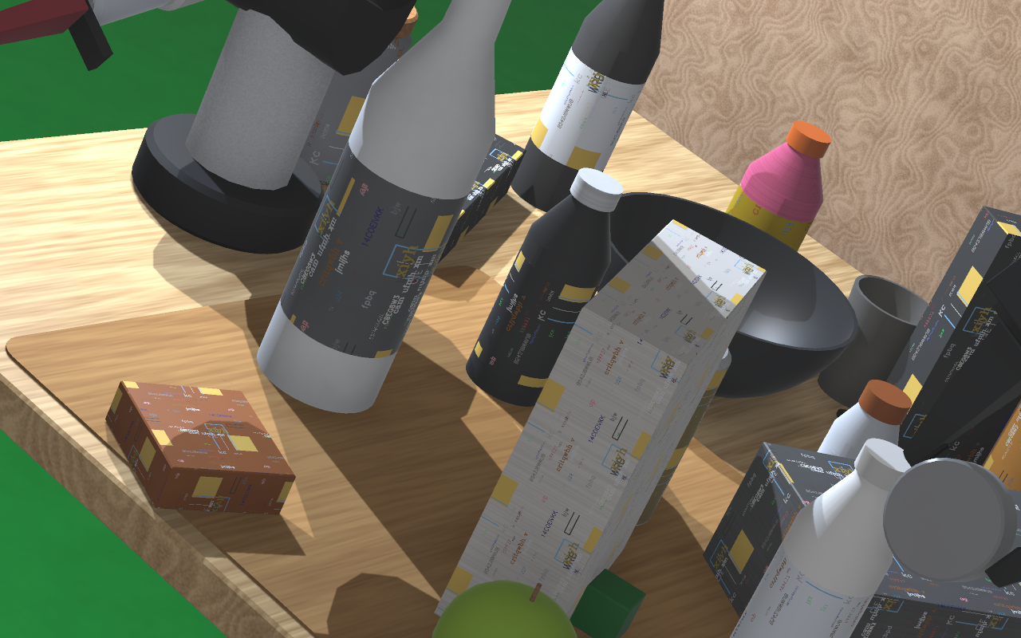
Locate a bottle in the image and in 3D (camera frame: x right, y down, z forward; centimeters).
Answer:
[829,556], at (16.6, 12.3, 136.5)

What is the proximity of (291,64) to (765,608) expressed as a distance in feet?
1.59

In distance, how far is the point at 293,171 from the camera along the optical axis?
1.73m

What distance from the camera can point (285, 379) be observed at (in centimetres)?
154.1

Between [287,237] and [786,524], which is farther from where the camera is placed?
[287,237]

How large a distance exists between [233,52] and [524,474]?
427 mm

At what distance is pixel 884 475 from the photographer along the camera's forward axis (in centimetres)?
135.5

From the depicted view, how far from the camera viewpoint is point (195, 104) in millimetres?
3717

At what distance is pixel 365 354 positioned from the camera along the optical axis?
60.28 inches

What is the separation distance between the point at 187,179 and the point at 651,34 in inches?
15.63

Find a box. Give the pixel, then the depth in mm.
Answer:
[199, 449], 1395 mm

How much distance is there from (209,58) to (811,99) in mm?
1916

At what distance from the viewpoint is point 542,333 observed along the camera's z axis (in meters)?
1.62

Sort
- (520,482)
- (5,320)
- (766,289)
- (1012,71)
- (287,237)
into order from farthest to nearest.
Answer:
(1012,71), (766,289), (287,237), (5,320), (520,482)

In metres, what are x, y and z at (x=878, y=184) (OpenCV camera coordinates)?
(0.290, -0.106, 2.073)

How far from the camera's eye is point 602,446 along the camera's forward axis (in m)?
1.34

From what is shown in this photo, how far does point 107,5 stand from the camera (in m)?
1.35

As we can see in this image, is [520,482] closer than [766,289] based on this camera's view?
Yes

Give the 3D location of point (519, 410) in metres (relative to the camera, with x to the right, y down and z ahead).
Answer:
(0.006, 0.057, 1.645)
